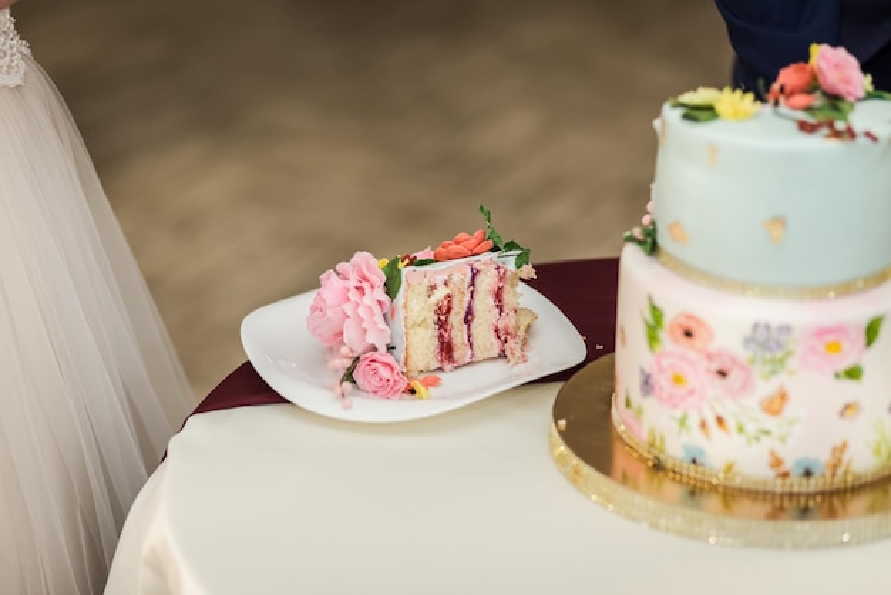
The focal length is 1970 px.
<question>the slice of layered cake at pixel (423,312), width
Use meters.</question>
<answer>~0.099 m.</answer>
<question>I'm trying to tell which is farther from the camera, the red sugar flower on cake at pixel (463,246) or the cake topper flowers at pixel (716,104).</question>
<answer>The red sugar flower on cake.</answer>
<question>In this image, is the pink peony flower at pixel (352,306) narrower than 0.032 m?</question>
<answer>No.</answer>
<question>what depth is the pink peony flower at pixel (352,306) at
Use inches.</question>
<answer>~57.6 in.</answer>
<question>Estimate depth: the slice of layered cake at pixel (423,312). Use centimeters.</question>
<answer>~147.1 cm.</answer>
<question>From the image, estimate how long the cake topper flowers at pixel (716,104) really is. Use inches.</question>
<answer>~2.4 in.</answer>
